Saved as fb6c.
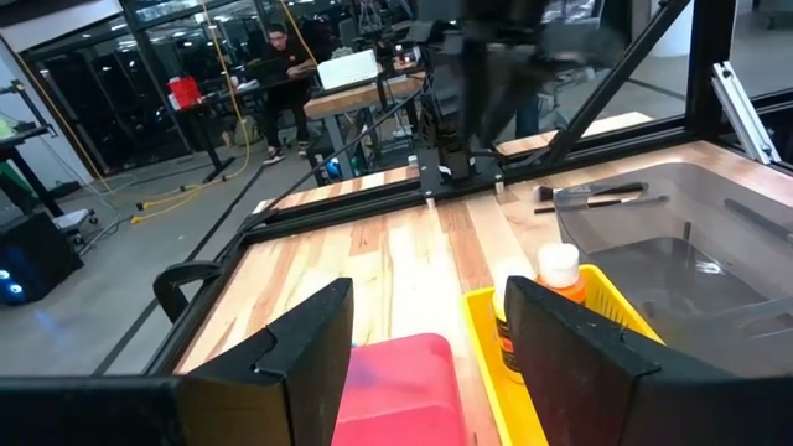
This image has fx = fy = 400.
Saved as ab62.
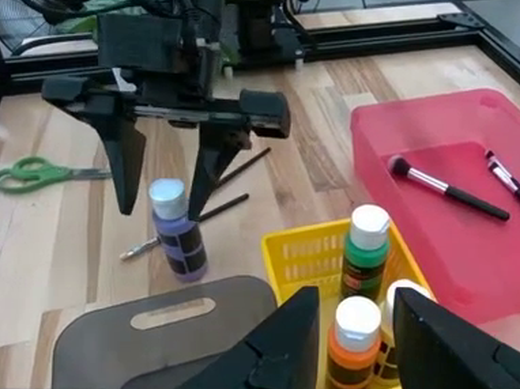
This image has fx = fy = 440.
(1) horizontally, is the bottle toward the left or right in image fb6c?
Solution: right
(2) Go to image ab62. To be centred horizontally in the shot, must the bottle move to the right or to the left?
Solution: right
